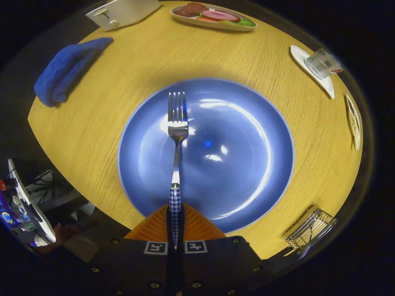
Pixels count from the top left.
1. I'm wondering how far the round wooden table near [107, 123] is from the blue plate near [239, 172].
18.6 centimetres
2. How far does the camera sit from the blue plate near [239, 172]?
15.0 centimetres
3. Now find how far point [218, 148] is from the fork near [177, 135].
4.8 centimetres
